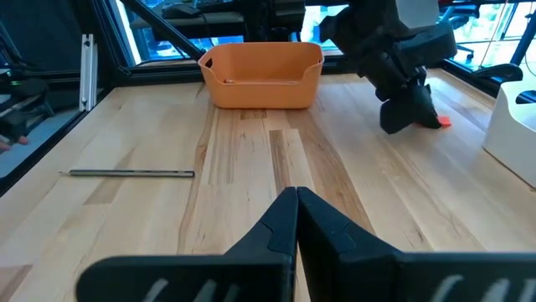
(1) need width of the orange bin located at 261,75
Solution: about 18.4 cm
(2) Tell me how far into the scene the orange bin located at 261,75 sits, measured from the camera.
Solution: about 56.2 cm
